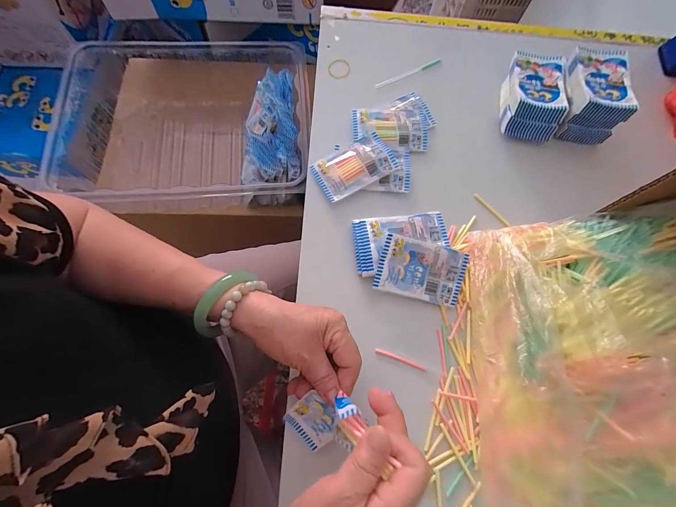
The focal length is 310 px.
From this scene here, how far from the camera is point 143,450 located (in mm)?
225

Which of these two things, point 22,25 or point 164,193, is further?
point 22,25

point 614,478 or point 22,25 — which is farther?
point 22,25

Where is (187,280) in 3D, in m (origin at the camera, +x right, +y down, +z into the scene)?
(-0.142, 0.025, 0.292)

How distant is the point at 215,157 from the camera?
28.77 inches

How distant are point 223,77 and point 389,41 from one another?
0.498 metres

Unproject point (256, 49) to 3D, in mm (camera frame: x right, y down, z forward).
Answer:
(-167, -421, 641)

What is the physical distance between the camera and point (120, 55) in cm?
61.6

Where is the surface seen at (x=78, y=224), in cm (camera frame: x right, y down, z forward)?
(-25.7, -2.9, 30.8)

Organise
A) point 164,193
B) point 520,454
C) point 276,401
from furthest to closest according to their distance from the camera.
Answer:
1. point 276,401
2. point 164,193
3. point 520,454

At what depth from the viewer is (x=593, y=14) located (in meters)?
0.856

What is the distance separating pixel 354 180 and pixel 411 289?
0.159m

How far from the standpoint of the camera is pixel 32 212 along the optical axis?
254 mm

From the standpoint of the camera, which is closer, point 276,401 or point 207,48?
point 207,48

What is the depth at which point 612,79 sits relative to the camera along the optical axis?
0.421 metres

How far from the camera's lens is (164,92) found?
78.5cm

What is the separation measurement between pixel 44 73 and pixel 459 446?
1189 mm

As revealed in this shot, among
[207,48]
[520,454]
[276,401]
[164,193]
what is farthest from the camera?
[276,401]

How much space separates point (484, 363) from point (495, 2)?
1.452m

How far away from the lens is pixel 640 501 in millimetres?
285

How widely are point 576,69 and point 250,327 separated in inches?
20.84

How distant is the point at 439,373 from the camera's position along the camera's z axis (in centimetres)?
35.1

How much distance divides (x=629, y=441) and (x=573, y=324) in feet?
0.356
